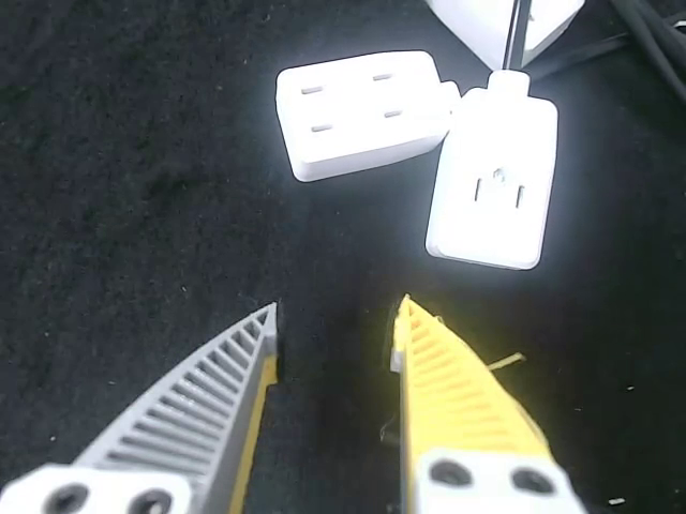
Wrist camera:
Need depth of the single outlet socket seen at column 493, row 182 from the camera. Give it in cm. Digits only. 13.5
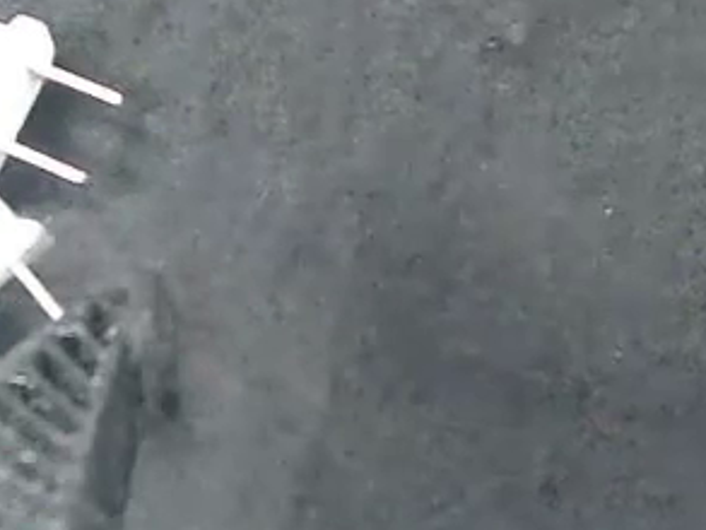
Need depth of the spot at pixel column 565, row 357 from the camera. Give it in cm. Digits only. 16.0
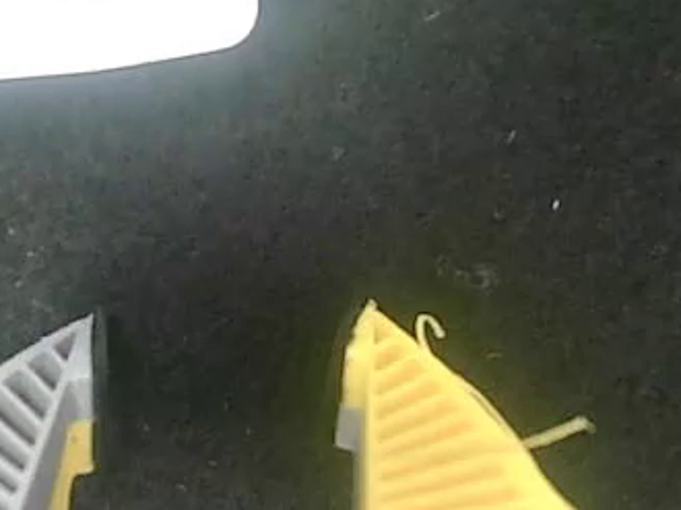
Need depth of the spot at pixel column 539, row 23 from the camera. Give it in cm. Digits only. 11.8
